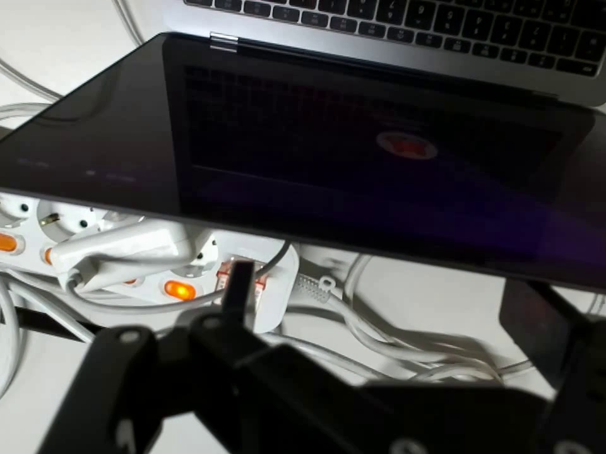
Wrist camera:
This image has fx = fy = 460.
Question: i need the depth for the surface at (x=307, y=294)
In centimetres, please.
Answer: Roughly 36.9 centimetres.

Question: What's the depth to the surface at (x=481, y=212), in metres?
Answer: 0.170 metres, roughly.

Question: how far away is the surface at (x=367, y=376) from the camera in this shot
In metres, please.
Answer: Roughly 0.385 metres from the viewpoint.

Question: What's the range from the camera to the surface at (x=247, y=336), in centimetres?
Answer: About 10.9 centimetres.

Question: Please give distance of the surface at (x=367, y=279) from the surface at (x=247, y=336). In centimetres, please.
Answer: Looks like 27.0 centimetres.

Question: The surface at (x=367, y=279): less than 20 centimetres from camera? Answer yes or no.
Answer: no

